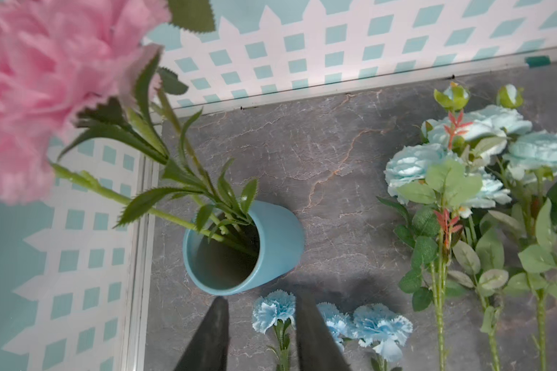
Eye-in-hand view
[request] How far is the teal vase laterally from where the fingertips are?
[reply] 43 mm left
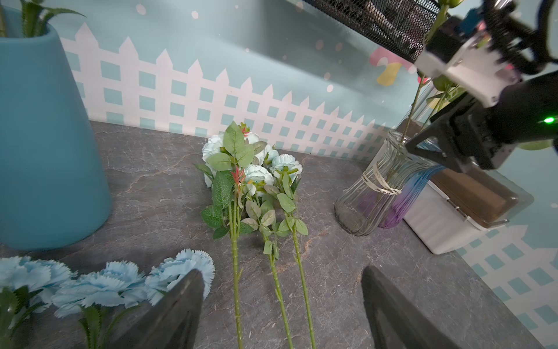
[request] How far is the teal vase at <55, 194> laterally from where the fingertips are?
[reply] 226 mm left
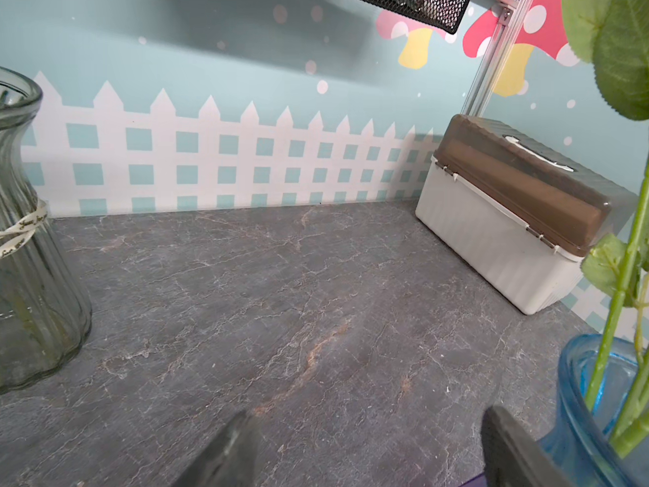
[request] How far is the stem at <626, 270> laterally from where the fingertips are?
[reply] 142 mm right
